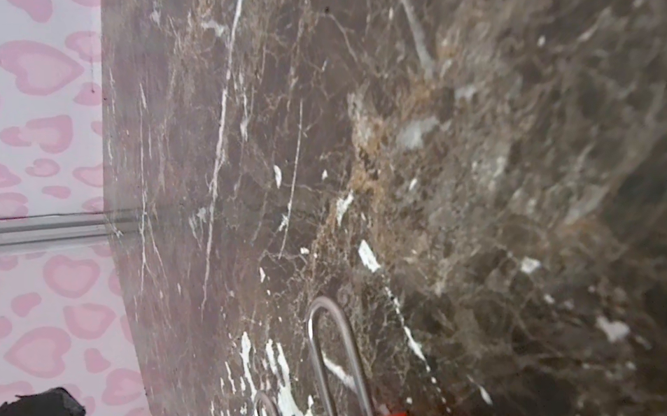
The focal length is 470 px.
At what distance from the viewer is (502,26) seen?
9.7 cm

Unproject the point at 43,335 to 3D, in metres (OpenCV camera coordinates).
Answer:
(-0.418, 0.183, 0.752)

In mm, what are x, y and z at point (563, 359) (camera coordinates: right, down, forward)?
(47, 29, 87)

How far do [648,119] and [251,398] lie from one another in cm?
24.9

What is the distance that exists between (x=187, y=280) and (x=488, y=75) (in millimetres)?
308

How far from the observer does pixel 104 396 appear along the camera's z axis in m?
0.731

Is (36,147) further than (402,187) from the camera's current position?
Yes

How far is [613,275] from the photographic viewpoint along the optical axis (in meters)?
0.077

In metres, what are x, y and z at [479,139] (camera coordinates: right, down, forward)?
(0.033, -0.014, 0.104)

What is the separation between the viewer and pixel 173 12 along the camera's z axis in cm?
30.8

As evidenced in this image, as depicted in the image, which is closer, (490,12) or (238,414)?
(490,12)

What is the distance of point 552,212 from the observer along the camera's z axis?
8.8 cm

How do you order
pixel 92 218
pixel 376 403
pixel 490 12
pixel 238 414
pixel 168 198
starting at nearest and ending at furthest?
pixel 490 12, pixel 376 403, pixel 238 414, pixel 168 198, pixel 92 218

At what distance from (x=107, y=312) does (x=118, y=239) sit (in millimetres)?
182

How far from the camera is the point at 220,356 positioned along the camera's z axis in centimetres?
31.6

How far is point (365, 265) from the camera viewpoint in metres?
0.149

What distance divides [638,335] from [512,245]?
3.1 cm

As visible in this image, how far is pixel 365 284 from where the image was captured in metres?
0.150

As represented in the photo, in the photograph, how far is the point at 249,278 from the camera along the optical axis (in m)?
0.250

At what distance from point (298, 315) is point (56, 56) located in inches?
20.76

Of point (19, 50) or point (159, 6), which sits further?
point (19, 50)

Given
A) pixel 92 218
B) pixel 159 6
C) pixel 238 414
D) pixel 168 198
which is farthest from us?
pixel 92 218

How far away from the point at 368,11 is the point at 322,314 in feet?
0.324
